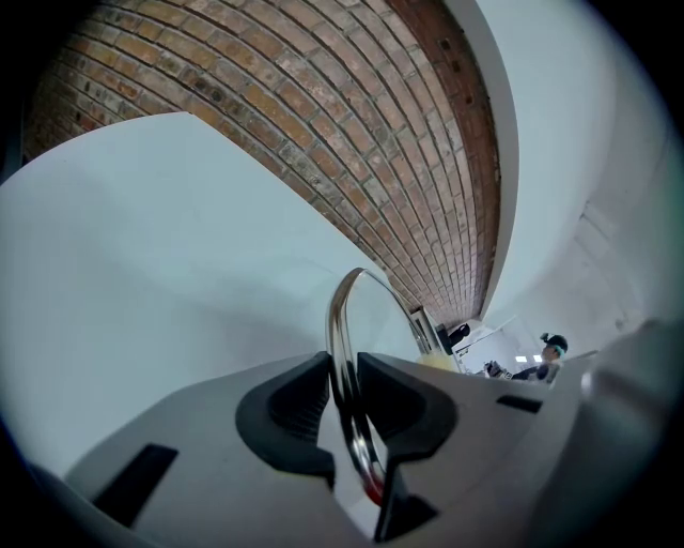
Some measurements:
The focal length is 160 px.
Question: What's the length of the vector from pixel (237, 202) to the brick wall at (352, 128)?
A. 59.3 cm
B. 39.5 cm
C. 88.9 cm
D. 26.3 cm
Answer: B.

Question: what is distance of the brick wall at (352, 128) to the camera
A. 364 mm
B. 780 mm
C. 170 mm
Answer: A.

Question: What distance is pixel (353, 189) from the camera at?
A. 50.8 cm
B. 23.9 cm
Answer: A.

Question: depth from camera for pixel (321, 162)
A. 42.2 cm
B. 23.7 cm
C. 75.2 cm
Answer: A.

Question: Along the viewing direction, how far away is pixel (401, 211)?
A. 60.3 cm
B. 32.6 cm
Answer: A.

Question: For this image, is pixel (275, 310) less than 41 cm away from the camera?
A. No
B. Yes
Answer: B.

